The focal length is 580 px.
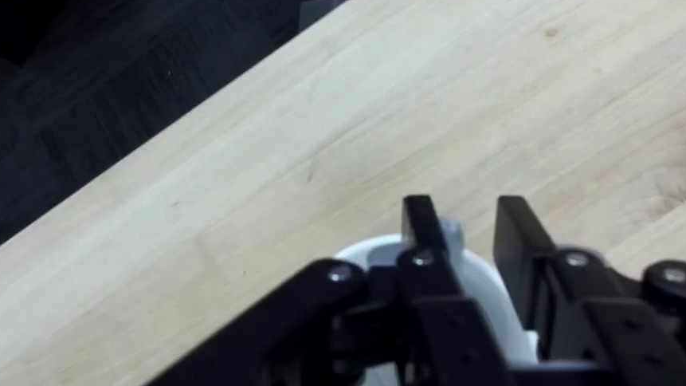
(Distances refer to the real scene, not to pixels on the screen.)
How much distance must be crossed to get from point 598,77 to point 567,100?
0.019 metres

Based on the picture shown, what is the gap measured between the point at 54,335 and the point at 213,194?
0.402 feet

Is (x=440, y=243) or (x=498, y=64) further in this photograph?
(x=498, y=64)

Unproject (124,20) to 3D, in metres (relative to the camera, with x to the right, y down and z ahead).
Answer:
(-0.531, -0.421, 1.430)

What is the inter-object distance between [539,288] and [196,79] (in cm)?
130.8

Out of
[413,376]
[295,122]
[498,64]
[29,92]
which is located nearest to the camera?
[413,376]

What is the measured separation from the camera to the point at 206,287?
0.325 m

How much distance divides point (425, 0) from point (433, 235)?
218 mm

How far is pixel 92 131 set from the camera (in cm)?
139.6

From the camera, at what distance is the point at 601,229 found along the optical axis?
0.919 ft

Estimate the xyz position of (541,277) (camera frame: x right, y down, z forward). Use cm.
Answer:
(4.5, 1.9, 13.2)

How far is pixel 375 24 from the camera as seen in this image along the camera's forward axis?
0.326 metres

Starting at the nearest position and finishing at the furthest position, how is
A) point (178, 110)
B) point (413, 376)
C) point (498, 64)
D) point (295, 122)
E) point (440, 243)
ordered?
1. point (413, 376)
2. point (440, 243)
3. point (498, 64)
4. point (295, 122)
5. point (178, 110)

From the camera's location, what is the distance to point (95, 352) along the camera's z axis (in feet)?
1.099

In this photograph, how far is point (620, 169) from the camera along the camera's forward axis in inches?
11.11

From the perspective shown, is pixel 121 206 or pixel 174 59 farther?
pixel 174 59

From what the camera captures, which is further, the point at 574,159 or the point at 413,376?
the point at 574,159

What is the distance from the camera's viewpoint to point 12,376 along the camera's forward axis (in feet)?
1.132

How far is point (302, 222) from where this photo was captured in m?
0.317

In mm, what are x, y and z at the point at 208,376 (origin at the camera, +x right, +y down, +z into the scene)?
(-21, 28, 92)

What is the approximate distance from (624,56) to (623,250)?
9.8 centimetres

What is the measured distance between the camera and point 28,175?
4.647 feet

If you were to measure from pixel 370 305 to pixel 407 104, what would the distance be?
21.0 cm
